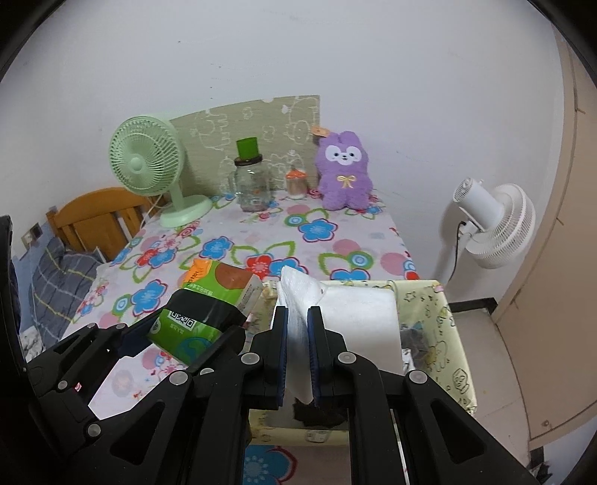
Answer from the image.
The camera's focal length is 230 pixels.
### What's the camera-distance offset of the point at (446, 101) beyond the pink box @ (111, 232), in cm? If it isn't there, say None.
None

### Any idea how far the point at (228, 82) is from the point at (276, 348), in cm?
approximately 67.3 cm

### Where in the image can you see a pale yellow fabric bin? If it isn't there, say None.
(448, 335)

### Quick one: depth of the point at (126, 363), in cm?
approximately 25.4 cm

